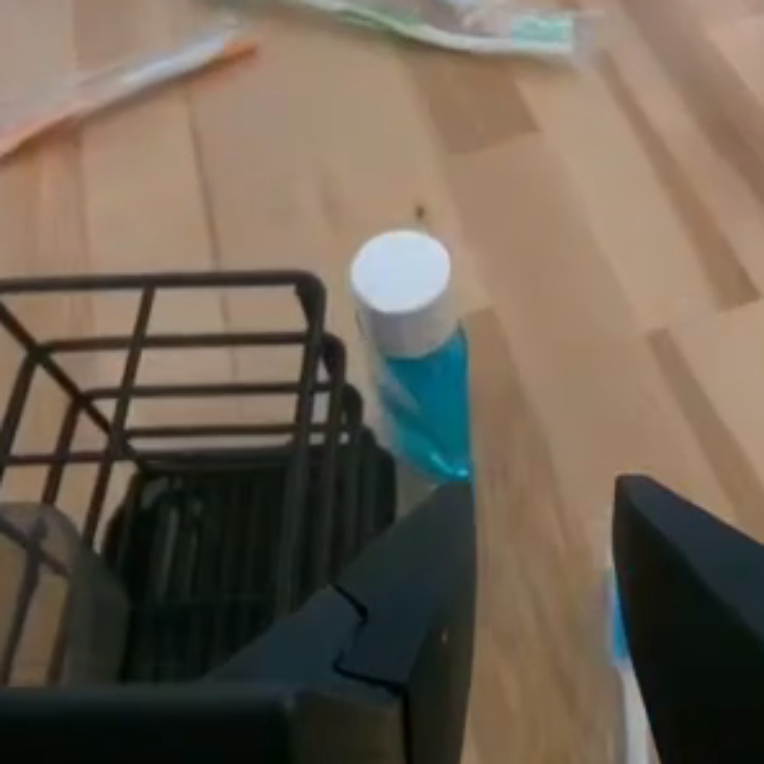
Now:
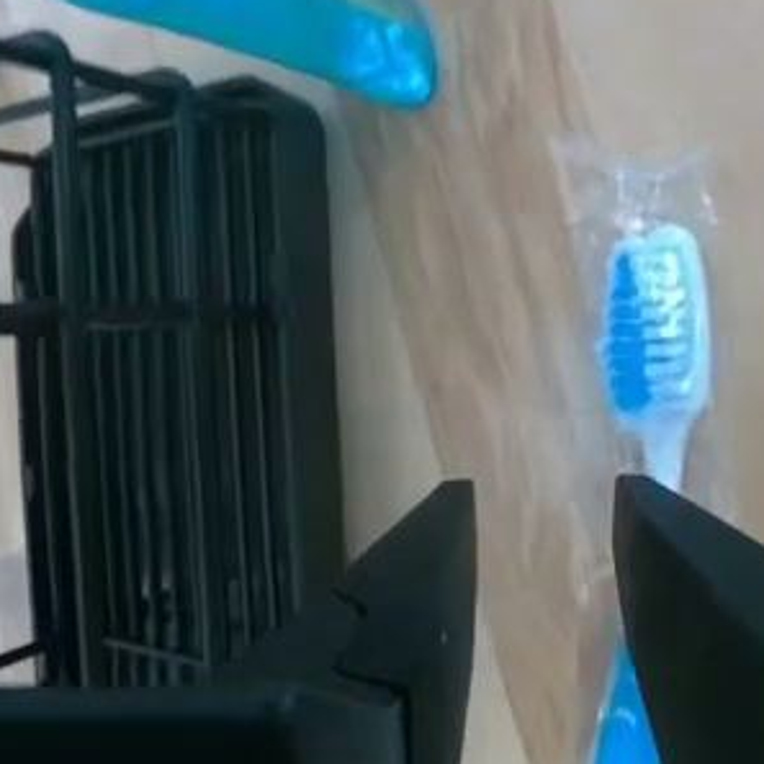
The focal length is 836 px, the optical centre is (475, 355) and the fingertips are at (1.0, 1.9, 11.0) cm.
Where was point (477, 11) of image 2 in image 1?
[501, 442]
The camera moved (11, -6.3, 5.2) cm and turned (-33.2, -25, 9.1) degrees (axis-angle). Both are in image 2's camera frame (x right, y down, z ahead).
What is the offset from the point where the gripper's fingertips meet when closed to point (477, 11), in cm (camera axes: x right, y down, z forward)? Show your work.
Same point in image 1: (501, 442)
Lens distortion: small
With the camera's turn undone = (501, 442) rotated by (33.2, 25, -9.1) degrees = (910, -150)
Shift in x = 910 - 477 = 433 px
Pixels from centre = 910 - 475 = 435 px
Depth = (focal length * move right - pixels from centre * move ahead) / shift = (836 * 11 - 435 * 5.2) / 433 = (9196 - 2262) / 433 = 6934 / 433 = 16.0 cm
Right of the camera = (x - centre x) * depth / focal length = (477 - 475) * 16.0 / 836 = 0.0 cm
Down from the camera = (y - centre y) * depth / focal length = (11 - 355) * 16.0 / 836 = -6.6 cm
Offset = (right, down, depth) - fingertips = (0.0, -6.6, 16.0) - (1.0, 1.9, 11.0) = (-1.0, -8.5, 5.0) cm
Would the fingertips close on that exact spot? no
